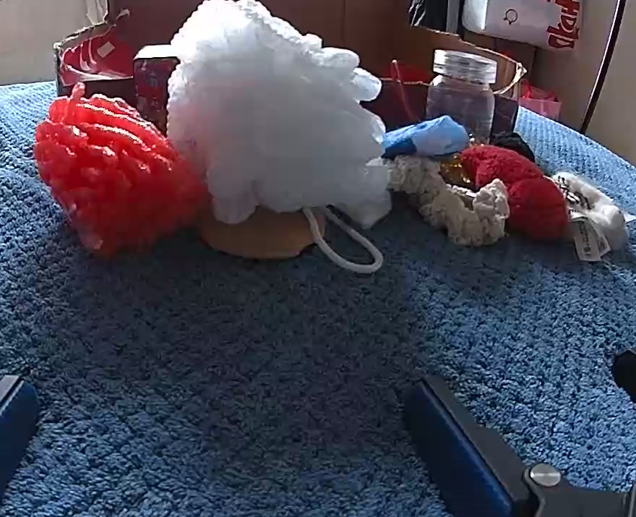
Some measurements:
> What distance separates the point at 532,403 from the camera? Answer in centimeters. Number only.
12
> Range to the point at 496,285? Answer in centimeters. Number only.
17
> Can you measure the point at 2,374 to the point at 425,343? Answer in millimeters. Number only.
127
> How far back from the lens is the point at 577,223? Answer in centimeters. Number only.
21
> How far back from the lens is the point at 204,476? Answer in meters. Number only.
0.09
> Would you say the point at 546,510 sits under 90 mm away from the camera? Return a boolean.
True
